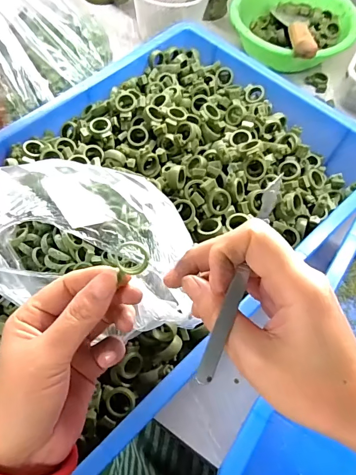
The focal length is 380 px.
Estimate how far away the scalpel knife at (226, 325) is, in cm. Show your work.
Edge pixels: (245, 266), (201, 384)
Actual size across the line of sight ≈ 6.9 cm
Size in pixels = √((245 − 201)² + (384 − 266)²) = 126 px
Depth = focal length × actual size / size in pixels = 380 × 6.9 / 126 = 20.8 cm
